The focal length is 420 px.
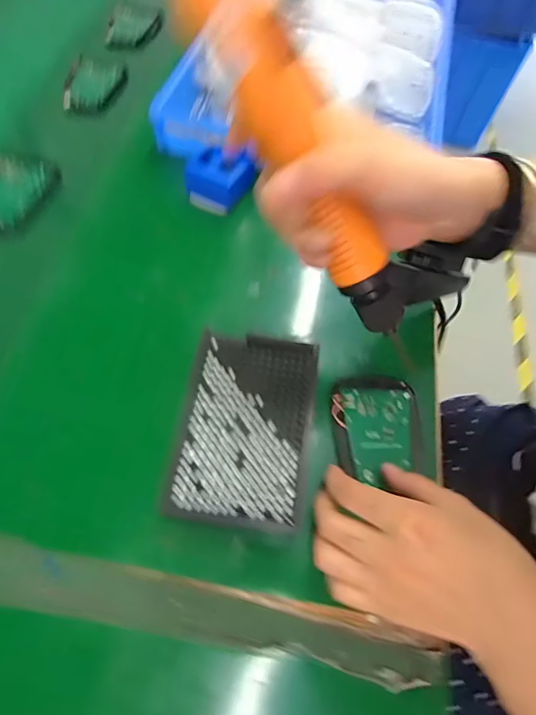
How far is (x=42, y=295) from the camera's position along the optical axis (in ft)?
1.31

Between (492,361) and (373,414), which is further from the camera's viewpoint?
(492,361)

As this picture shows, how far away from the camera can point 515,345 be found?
1.27 metres

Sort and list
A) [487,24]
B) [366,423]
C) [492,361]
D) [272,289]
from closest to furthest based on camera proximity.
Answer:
[366,423]
[272,289]
[492,361]
[487,24]

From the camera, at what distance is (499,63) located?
159.1cm

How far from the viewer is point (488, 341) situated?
4.201ft

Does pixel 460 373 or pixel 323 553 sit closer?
pixel 323 553

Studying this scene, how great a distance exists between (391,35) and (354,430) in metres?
0.48

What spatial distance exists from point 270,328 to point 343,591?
0.699 ft

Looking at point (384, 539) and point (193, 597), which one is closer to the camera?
point (384, 539)

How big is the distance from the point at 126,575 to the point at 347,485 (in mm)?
148

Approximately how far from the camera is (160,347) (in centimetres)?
43.2

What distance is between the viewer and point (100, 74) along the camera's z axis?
511 mm

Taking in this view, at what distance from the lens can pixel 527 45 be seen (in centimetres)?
149.7

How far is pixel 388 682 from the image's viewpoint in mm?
237

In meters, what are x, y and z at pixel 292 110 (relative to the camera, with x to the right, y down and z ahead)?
(0.011, -0.112, 0.191)

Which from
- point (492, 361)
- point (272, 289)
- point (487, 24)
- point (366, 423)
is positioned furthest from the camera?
point (487, 24)

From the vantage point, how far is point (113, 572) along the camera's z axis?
10.26 inches

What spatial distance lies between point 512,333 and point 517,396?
19.0 cm

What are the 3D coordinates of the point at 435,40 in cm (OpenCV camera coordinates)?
(20.4, -38.6, 51.2)

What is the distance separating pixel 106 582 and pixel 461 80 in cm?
206.2

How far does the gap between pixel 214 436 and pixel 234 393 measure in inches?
1.36

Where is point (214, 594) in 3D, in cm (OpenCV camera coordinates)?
(-3.3, 14.7, 26.1)
